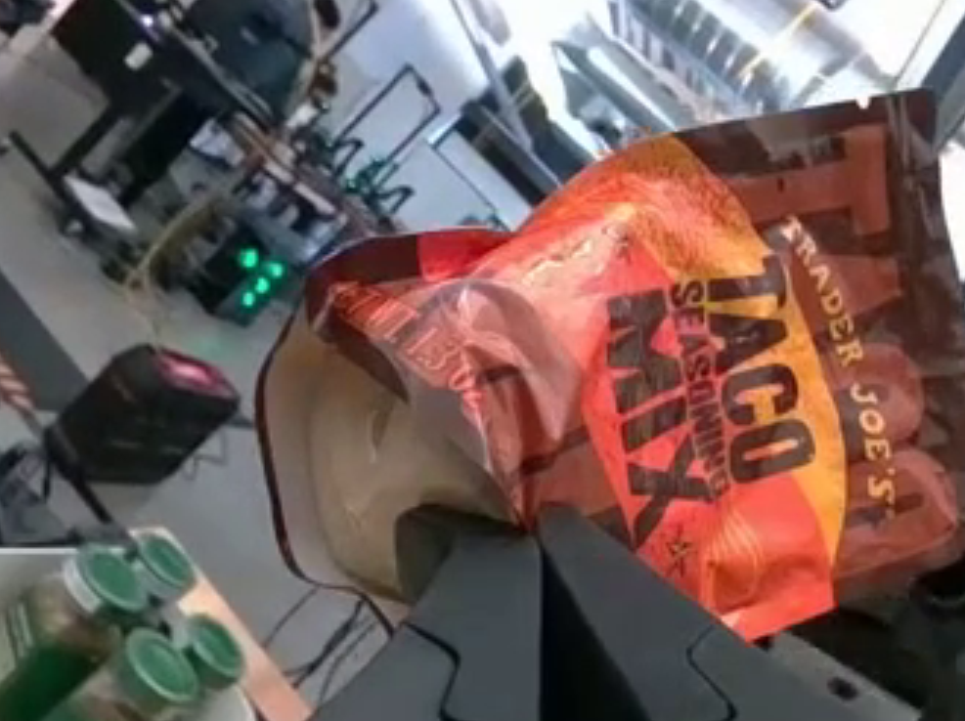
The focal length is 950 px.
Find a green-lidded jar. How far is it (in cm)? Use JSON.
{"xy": [48, 643], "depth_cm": 46.7}
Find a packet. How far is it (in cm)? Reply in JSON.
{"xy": [681, 361], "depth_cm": 12.8}
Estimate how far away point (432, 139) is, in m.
4.996
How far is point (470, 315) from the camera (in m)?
0.110
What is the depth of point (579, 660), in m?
0.078
